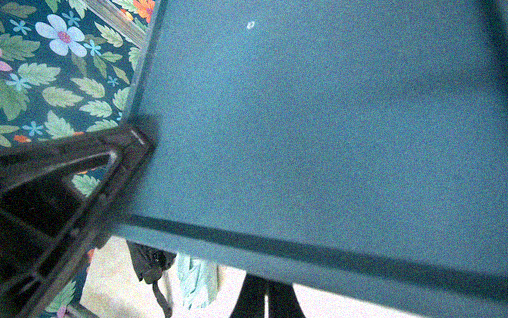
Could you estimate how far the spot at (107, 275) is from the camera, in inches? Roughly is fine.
approximately 16 inches
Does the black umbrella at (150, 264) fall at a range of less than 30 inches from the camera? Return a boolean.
true
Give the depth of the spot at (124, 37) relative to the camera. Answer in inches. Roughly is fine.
approximately 22 inches
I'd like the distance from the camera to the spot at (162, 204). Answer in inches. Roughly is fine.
approximately 3 inches
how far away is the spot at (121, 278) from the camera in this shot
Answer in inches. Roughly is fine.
approximately 16 inches
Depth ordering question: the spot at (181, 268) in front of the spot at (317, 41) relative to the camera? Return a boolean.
false
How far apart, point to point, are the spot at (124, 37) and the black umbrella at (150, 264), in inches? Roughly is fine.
approximately 24 inches
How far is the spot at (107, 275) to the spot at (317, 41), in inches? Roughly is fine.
approximately 24 inches
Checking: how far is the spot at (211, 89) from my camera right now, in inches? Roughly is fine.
approximately 4 inches
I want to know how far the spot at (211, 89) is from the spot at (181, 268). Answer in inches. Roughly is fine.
approximately 11 inches
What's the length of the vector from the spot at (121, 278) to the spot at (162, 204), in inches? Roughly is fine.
approximately 19 inches
